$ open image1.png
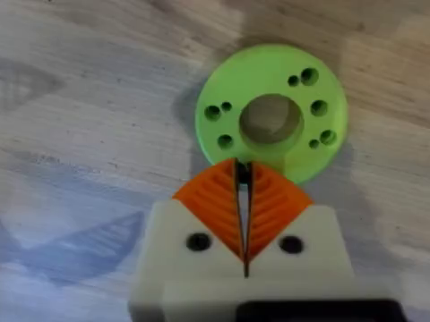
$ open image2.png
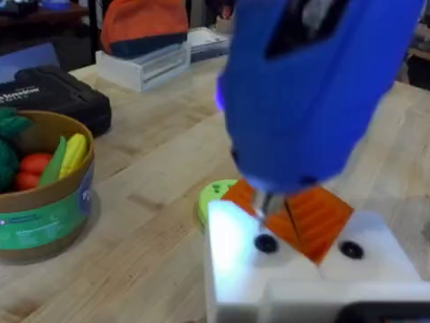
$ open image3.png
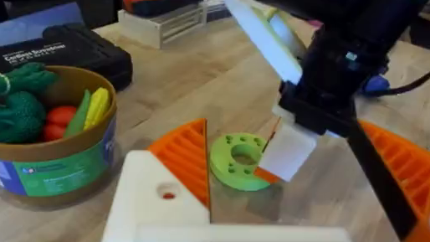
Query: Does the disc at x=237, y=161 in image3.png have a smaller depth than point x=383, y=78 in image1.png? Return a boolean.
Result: false
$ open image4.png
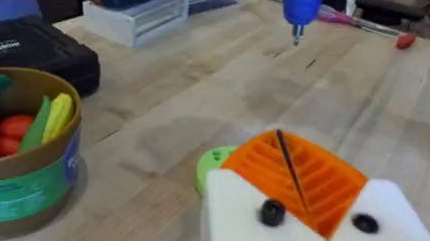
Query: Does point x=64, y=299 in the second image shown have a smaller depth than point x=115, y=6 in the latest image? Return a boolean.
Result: true
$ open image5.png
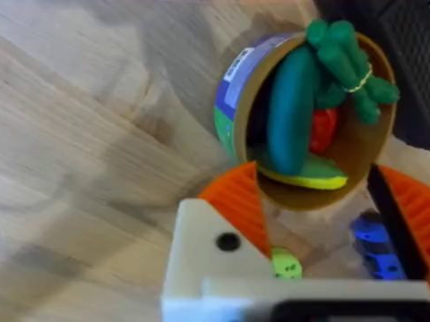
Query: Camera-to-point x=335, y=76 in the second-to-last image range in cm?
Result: 65.2cm
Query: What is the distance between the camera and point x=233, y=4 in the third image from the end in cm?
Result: 24.4cm
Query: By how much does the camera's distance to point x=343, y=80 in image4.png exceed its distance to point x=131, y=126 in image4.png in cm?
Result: 18.6cm
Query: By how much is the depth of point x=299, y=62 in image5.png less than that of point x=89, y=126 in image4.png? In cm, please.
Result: 22.8cm
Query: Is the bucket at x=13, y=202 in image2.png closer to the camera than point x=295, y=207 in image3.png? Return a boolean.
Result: true
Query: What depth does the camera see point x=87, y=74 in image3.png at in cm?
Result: 34.6cm
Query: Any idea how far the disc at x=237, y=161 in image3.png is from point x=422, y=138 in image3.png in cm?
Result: 31.9cm
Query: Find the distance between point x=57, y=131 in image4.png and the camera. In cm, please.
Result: 30.0cm
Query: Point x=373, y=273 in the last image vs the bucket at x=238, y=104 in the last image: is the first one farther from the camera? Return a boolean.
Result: true
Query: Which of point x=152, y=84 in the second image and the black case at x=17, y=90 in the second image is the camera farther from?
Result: point x=152, y=84 in the second image
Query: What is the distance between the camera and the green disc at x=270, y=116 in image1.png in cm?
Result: 20.3cm
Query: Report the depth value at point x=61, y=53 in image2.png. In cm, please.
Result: 289.8cm
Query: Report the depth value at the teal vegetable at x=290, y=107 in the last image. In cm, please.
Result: 21.7cm
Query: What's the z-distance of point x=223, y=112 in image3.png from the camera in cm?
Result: 48.5cm
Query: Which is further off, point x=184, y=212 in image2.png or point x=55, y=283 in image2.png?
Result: point x=184, y=212 in image2.png
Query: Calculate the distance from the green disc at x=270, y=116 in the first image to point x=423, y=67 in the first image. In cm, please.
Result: 9.6cm
